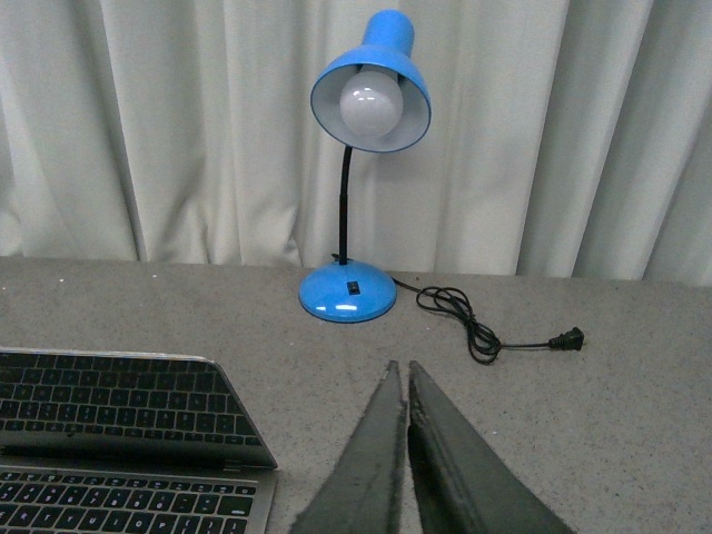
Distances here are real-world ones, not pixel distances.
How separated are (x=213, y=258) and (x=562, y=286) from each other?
55.9 centimetres

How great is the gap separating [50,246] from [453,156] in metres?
0.664

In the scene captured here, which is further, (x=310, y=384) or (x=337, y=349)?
(x=337, y=349)

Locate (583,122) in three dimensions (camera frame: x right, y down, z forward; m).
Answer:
(0.306, -0.202, 0.593)

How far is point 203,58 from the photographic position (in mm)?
599

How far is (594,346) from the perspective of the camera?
551 mm

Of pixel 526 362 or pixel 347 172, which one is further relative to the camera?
pixel 347 172

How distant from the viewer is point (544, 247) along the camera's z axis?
69.4cm

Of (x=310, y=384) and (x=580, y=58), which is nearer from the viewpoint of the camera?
(x=310, y=384)

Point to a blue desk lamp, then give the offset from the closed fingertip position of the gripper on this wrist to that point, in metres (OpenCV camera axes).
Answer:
[347,293], offset (-0.020, 0.005, 0.505)

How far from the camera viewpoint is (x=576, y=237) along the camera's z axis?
0.666 meters

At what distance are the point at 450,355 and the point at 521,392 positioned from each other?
9.1 cm

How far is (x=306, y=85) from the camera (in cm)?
59.2

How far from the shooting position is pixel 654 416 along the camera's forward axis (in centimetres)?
45.3

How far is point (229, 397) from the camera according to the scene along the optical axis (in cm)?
26.0

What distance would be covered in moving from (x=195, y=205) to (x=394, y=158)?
0.328m

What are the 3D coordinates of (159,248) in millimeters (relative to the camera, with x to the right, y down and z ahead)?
(-322, -39, 722)

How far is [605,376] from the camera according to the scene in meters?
0.504
